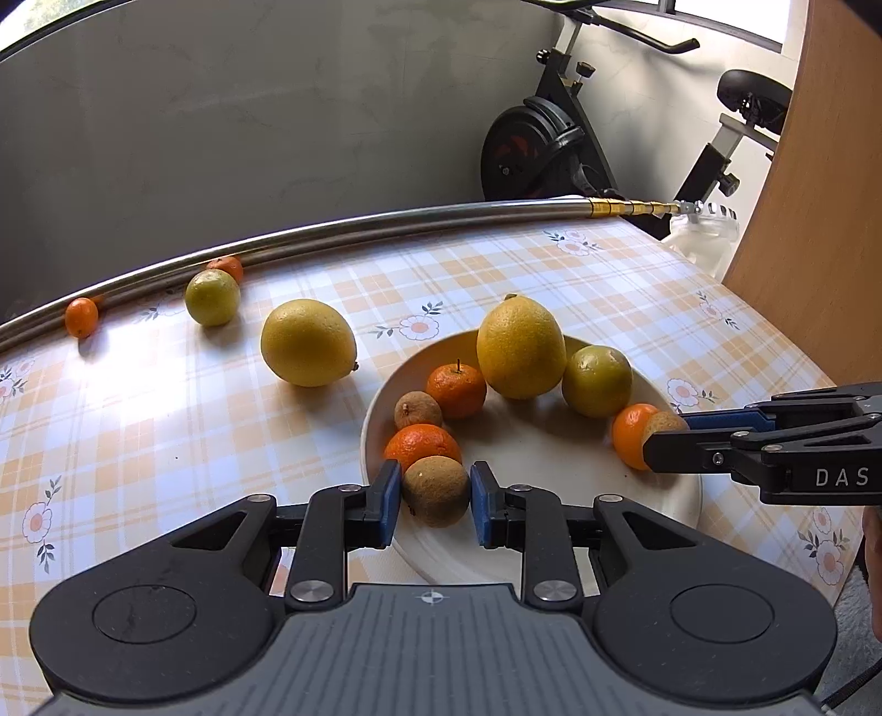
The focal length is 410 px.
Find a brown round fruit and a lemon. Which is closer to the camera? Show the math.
Brown round fruit: at (436, 491), depth ≈ 13.2 cm
Lemon: at (307, 344), depth ≈ 23.5 cm
Depths: 13.2 < 23.5
Answer: brown round fruit
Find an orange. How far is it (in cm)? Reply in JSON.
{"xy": [629, 426], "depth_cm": 22.1}
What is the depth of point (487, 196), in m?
1.413
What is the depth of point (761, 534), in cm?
19.5
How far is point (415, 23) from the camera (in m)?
0.990
